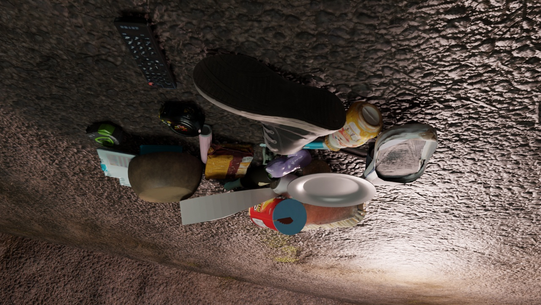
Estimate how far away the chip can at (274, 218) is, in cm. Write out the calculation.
Edges: (249, 207), (305, 225)
Real size across the line of sight ≈ 14.5 cm
Apparent size = sqrt((305 - 249)^2 + (225 - 207)^2) = 59 px
Focal length ≈ 390 px
Depth = focal length * real size / apparent size = 390 * 14.5 / 59 = 95.8 cm
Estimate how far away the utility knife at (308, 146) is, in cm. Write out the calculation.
Edges: (259, 145), (325, 145)
Real size across the line of sight ≈ 12.7 cm
Apparent size = 325 - 259 = 66 px
Depth = focal length * real size / apparent size = 390 * 12.7 / 66 = 75.0 cm
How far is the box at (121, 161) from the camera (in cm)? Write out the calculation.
Edges: (98, 156), (182, 150)
Real size across the line of sight ≈ 19.8 cm
Apparent size = sqrt((182 - 98)^2 + (156 - 150)^2) = 84 px
Depth = focal length * real size / apparent size = 390 * 19.8 / 84 = 91.9 cm
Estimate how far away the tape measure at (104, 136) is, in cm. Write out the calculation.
Edges: (87, 127), (121, 140)
Real size across the line of sight ≈ 7.8 cm
Apparent size = sqrt((121 - 87)^2 + (140 - 127)^2) = 36 px
Depth = focal length * real size / apparent size = 390 * 7.8 / 36 = 84.5 cm
